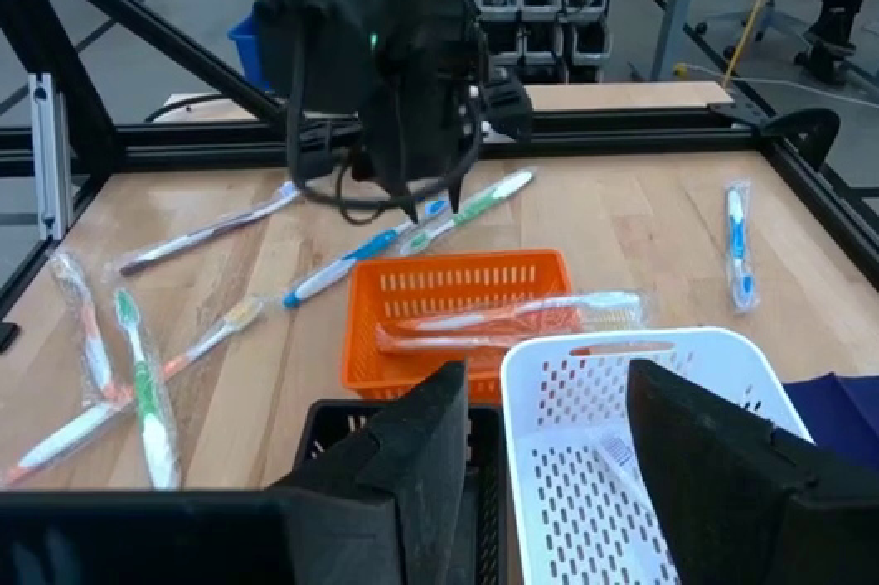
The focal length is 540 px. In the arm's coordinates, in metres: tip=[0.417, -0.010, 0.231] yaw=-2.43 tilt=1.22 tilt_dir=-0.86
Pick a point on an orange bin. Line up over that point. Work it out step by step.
Orange bin: at (455, 295)
Going straight down, the gripper lands: below the image
Error right in the image: about -0.042 m
Error up in the image: about 0.234 m
Image right, in the arm's axes = (cos(yaw), sin(yaw)) = (cos(-2.43), sin(-2.43)) = (-0.757, -0.653)
Image up, in the arm's axes = (-sin(yaw), cos(yaw)) = (0.653, -0.757)
Move = error right * image right + error up * image up = -0.042 * (-0.757, -0.653) + 0.234 * (0.653, -0.757) = (0.185, -0.150) m
New position = tip + move = (0.417, -0.010) + (0.185, -0.150) = (0.602, -0.160) m
Distance to move = sqrt(0.185^2 + (-0.150)^2) = 0.238 m
Lined up already (within 0.02 m)? 0.238 >= 0.02, so no
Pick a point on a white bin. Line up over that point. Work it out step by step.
White bin: at (584, 436)
Going straight down, the gripper lands: below the image
Error right in the image: about 0.046 m
Error up in the image: about 0.130 m
Image right, in the arm's axes = (cos(yaw), sin(yaw)) = (cos(-2.43), sin(-2.43)) = (-0.757, -0.653)
Image up, in the arm's axes = (-sin(yaw), cos(yaw)) = (0.653, -0.757)
Move = error right * image right + error up * image up = 0.046 * (-0.757, -0.653) + 0.130 * (0.653, -0.757) = (0.050, -0.128) m
New position = tip + move = (0.417, -0.010) + (0.050, -0.128) = (0.467, -0.138) m
Distance to move = sqrt(0.050^2 + (-0.128)^2) = 0.137 m
Lined up already (within 0.02 m)? 0.137 >= 0.02, so no
